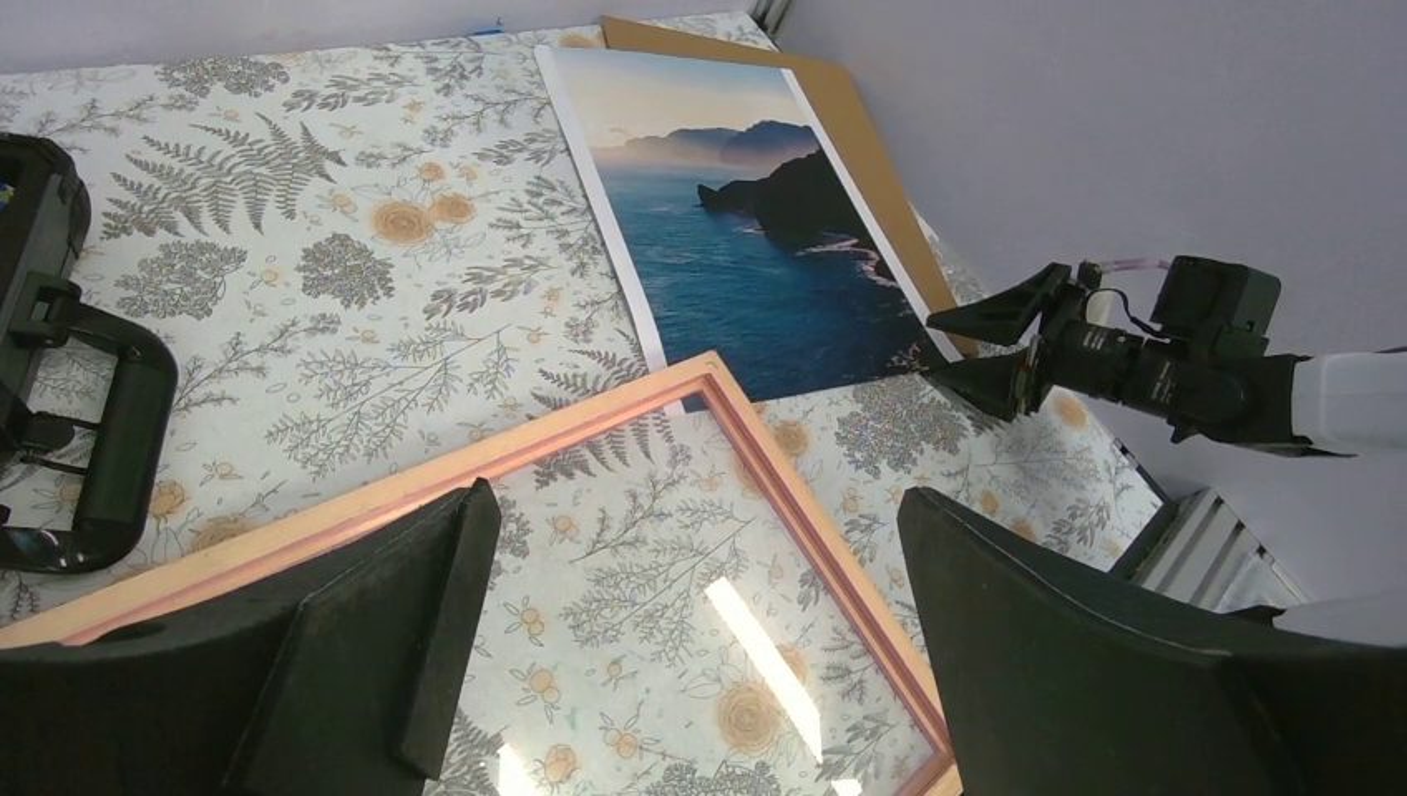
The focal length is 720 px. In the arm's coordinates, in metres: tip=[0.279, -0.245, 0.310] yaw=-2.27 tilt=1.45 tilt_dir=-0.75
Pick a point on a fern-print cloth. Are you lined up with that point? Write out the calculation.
Fern-print cloth: at (344, 236)
Going straight down, the gripper lands at: (493, 717)
Error right in the picture ≈ -0.148 m
Error up in the picture ≈ 0.297 m
Picture right, in the arm's axes = (cos(yaw), sin(yaw)) = (cos(-2.27), sin(-2.27)) = (-0.644, -0.765)
Picture up, in the arm's axes = (-sin(yaw), cos(yaw)) = (0.765, -0.644)
Move = error right × picture right + error up × picture up = -0.148 × (-0.644, -0.765) + 0.297 × (0.765, -0.644) = (0.323, -0.078) m
Goal = tip + move = (0.279, -0.245) + (0.323, -0.078) = (0.602, -0.323) m
Distance to move = √(0.323² + (-0.078)²) = 0.332 m
Lined up (within 0.02 m)? 0.332 ≥ 0.02, so no
